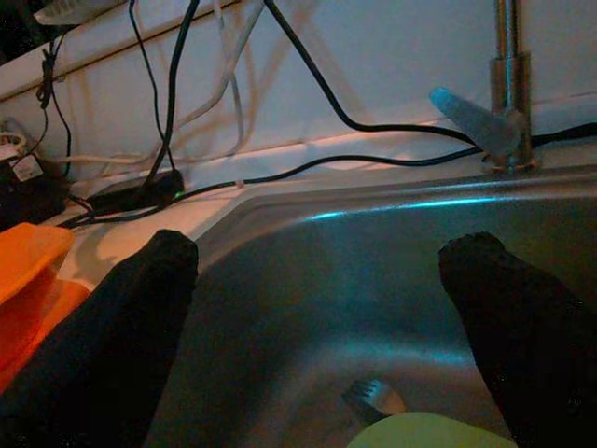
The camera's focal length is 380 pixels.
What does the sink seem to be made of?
Shiny metal, likely stainless steel

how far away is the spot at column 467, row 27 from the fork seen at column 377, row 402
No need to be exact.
About 33 cm.

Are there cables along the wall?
Yes, several cables run along the wall.

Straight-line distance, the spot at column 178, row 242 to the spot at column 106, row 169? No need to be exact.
About 58 cm.

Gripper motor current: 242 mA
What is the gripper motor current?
The gripper motor current is 242 mA.

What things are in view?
A metal sink with a fork and a yellow-green item in it, a tap, black and white cables, something orange on the left, and two dark gripper fingers.

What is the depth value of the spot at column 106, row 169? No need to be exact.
About 59 cm.

